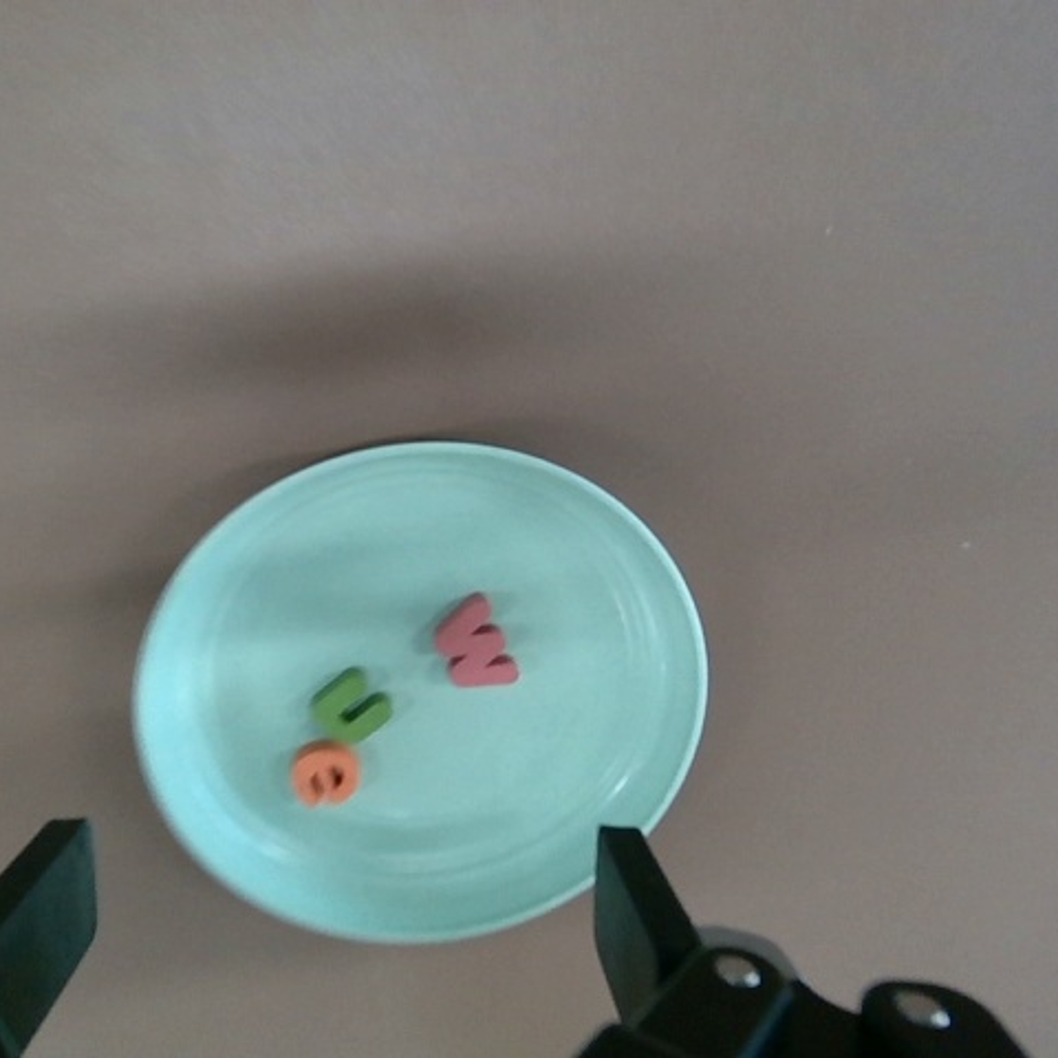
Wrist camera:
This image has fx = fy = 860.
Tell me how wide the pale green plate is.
roughly 19.7 centimeters
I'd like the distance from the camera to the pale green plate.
roughly 32.4 centimeters
